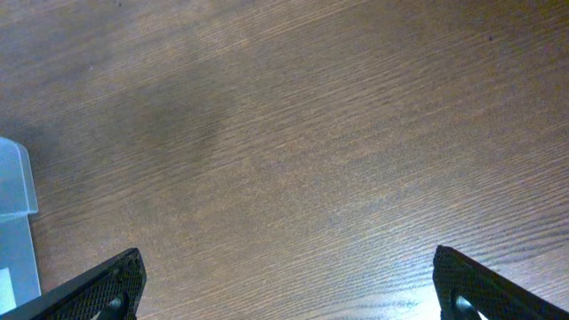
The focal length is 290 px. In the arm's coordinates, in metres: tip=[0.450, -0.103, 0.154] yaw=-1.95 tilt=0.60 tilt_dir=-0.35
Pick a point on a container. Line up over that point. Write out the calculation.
Container: pixel (13, 186)
Where the gripper would land: (286, 230)
Offset right in the image ≈ -0.249 m
Offset up in the image ≈ 0.035 m
Image right, in the arm's axes = (cos(yaw), sin(yaw)) = (cos(-1.95), sin(-1.95)) = (-0.370, -0.929)
Image up, in the arm's axes = (-sin(yaw), cos(yaw)) = (0.929, -0.370)
Move = offset right × image right + offset up × image up = -0.249 × (-0.370, -0.929) + 0.035 × (0.929, -0.370) = (0.125, 0.218) m
New position = tip + move = (0.450, -0.103) + (0.125, 0.218) = (0.575, 0.115) m
Length of the move = √(0.125² + 0.218²) = 0.251 m
Lined up before moving (within 0.02 m)? 0.251 ≥ 0.02, so no
